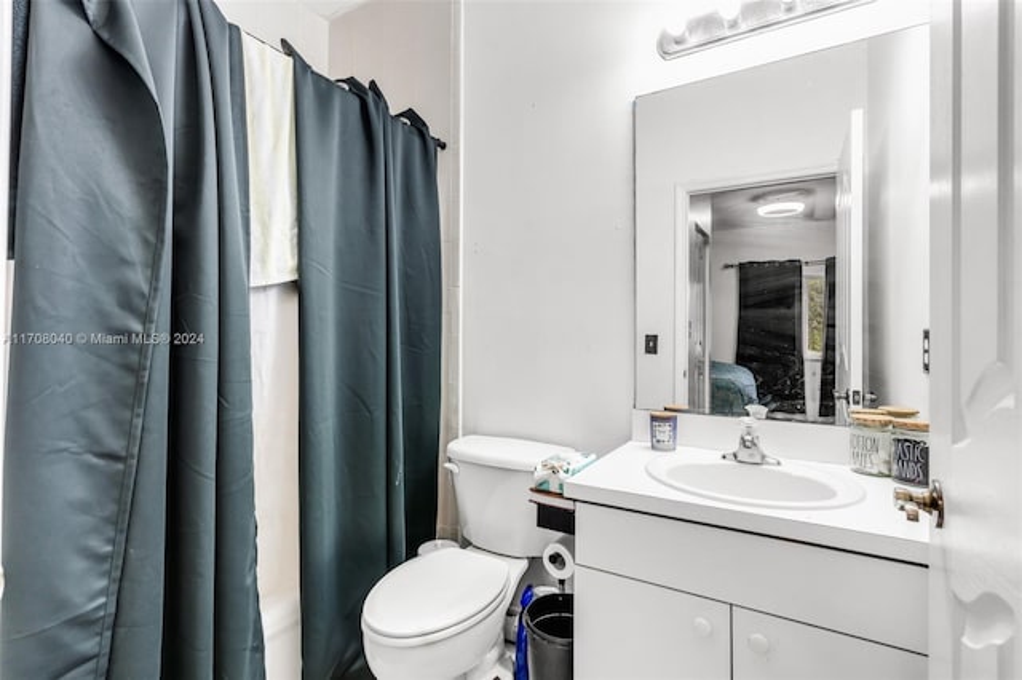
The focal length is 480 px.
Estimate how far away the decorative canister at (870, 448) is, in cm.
118.5
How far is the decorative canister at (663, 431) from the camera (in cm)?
143.7
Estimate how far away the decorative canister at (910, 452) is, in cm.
110.7
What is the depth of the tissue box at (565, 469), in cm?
136.8
